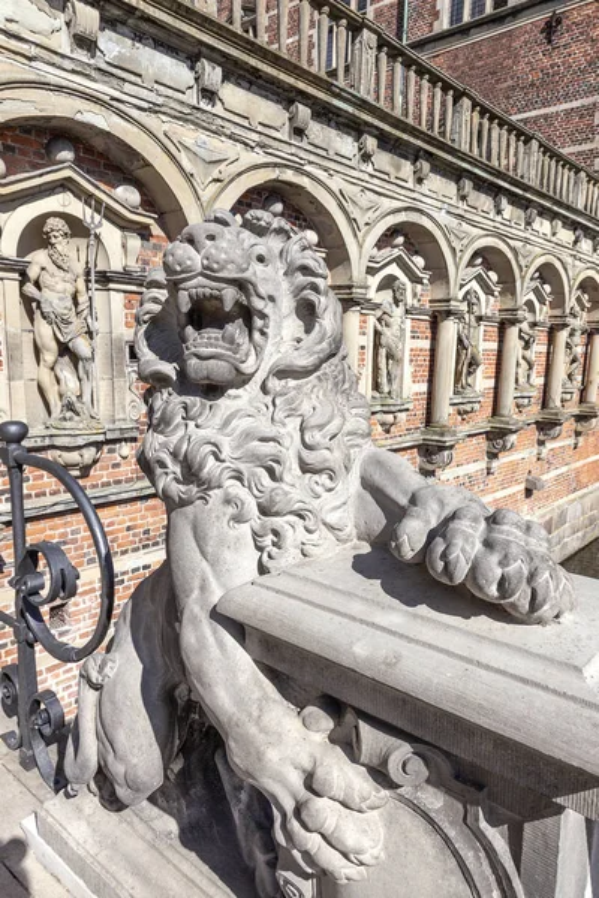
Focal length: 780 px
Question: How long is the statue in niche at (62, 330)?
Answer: ~1.33 metres

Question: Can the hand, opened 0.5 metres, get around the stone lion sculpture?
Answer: no

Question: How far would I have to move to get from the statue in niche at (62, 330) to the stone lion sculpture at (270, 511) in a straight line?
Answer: ~3.44 metres

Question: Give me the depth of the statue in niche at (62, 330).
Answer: ~4.88 metres

